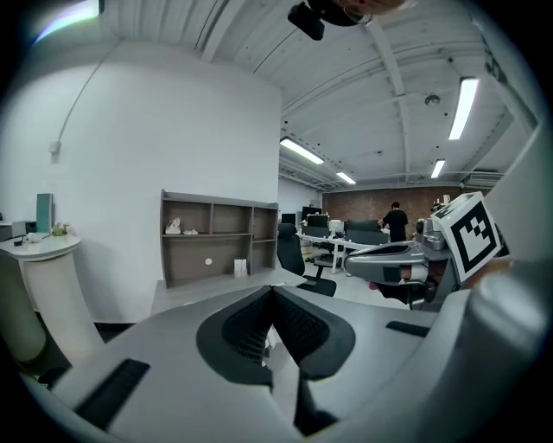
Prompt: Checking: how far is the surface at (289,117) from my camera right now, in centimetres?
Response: Around 188.4 centimetres

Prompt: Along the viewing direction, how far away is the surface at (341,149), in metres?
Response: Around 2.719 metres

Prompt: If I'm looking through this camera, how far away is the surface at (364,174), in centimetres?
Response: Around 400.5 centimetres

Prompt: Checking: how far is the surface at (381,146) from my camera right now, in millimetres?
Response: Around 2217 millimetres

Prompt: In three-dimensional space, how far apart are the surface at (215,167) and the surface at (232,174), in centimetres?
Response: Around 14.9 centimetres

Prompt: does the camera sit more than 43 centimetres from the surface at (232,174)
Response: Yes

